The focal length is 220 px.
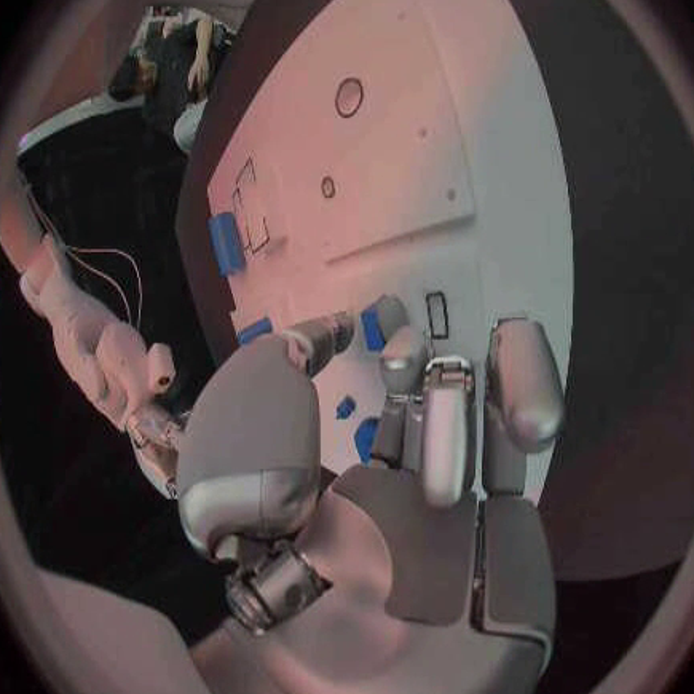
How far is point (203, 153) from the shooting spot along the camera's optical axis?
28.4cm

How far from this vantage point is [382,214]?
0.124 m

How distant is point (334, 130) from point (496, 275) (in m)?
0.129

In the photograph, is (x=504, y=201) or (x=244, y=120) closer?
(x=504, y=201)

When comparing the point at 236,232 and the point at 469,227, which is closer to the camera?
the point at 469,227

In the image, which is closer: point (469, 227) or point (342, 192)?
point (469, 227)

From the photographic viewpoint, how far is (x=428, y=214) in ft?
0.348

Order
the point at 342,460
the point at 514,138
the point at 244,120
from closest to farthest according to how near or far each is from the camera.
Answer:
1. the point at 514,138
2. the point at 244,120
3. the point at 342,460

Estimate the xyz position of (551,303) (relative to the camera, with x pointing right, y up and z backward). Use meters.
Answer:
(0.107, 0.018, -0.082)

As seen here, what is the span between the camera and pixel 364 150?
11.5cm

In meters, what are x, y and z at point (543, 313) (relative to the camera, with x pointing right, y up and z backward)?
(0.105, 0.014, -0.087)

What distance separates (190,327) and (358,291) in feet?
2.359

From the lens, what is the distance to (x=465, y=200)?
0.092 metres

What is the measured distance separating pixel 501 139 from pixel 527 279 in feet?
0.197

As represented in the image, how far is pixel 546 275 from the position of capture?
0.263ft

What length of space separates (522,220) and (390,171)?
0.077 metres

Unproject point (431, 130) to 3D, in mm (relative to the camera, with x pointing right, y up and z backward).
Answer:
(43, 92, -88)

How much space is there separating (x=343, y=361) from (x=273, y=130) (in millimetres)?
191

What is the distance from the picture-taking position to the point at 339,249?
6.08 inches

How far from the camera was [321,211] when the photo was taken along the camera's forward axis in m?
0.155

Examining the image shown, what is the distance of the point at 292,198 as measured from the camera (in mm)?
172

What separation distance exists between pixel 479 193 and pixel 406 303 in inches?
2.74

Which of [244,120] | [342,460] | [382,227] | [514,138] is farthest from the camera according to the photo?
[342,460]
